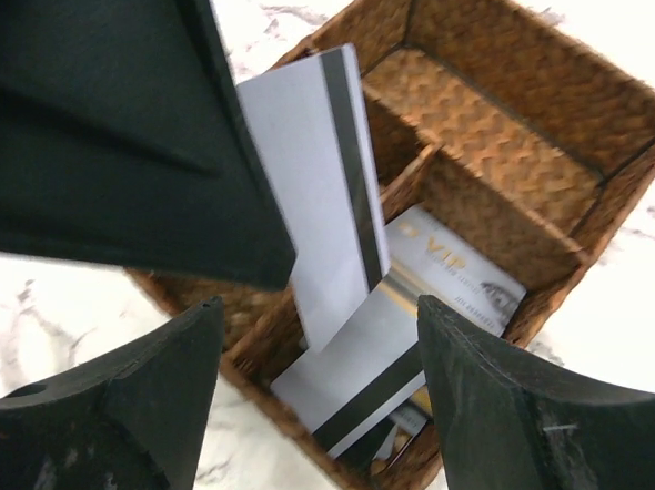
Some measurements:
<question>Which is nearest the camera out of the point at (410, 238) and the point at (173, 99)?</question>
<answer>point at (173, 99)</answer>
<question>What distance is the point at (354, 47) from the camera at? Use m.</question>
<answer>0.291</answer>
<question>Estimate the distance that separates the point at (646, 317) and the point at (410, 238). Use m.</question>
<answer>0.163</answer>
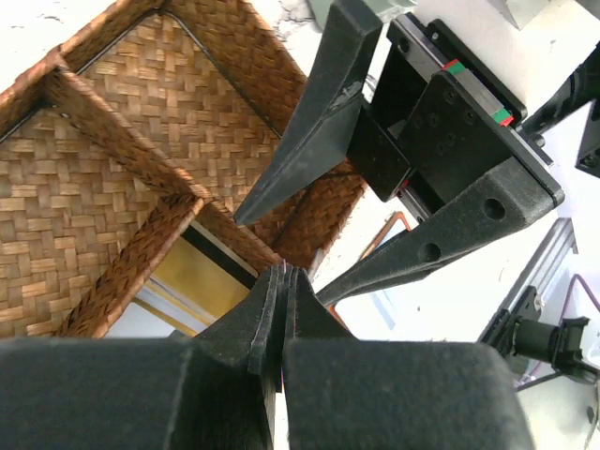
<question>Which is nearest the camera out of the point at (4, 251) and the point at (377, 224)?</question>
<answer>point at (4, 251)</answer>
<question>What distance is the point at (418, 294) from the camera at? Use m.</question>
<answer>0.465</answer>
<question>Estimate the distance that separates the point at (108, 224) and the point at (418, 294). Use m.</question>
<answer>0.363</answer>
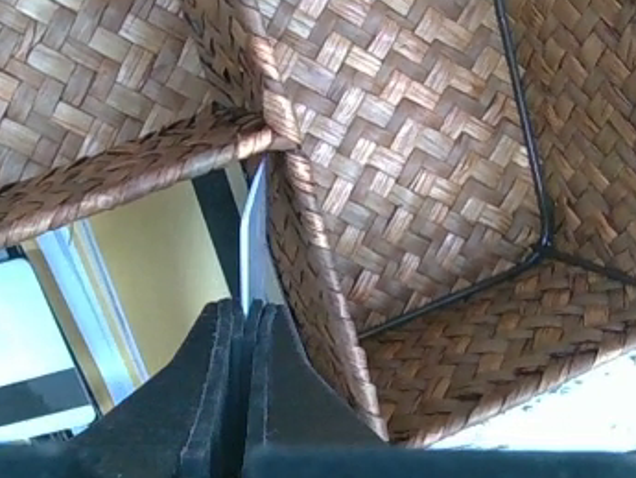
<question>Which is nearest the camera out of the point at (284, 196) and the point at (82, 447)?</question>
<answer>point at (82, 447)</answer>
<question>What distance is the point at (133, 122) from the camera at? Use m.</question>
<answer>0.230</answer>
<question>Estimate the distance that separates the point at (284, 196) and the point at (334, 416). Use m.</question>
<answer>0.099</answer>
